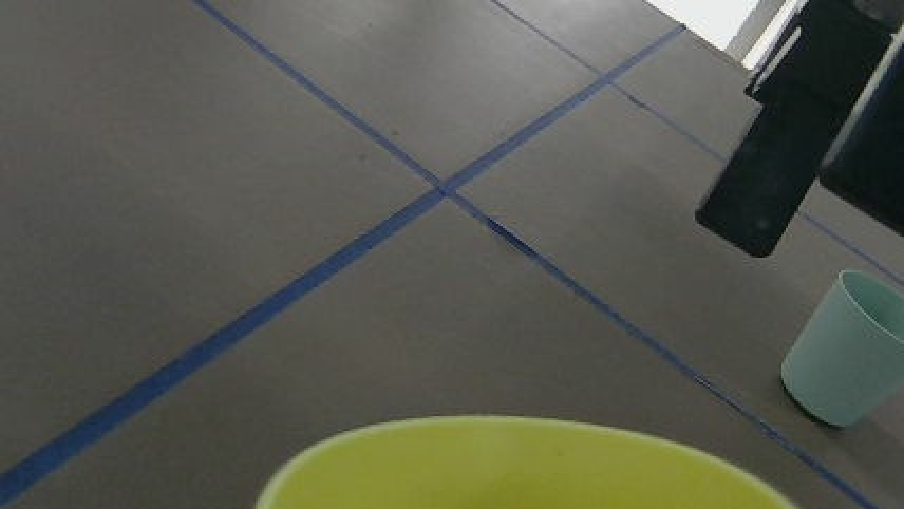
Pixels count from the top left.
How long would the green cup be if I held it up to a ruler? (in millimeters) -> 102 mm
How far away does the green cup sit from the point where this was shot? (in millimeters) -> 622 mm
